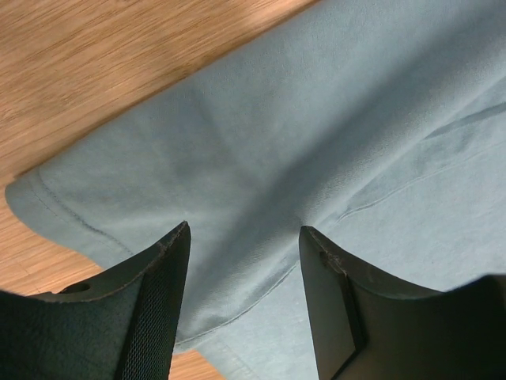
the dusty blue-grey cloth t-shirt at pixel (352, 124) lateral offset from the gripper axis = right 55 mm
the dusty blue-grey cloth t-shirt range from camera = 160 mm
